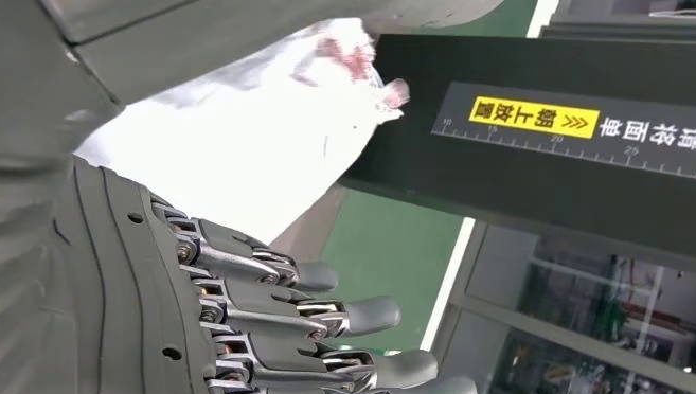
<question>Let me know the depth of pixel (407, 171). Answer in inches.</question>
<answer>approx. 14.4 in</answer>
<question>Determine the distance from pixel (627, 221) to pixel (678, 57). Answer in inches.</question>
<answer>approx. 4.7 in</answer>
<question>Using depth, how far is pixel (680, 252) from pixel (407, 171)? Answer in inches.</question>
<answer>approx. 7.6 in</answer>
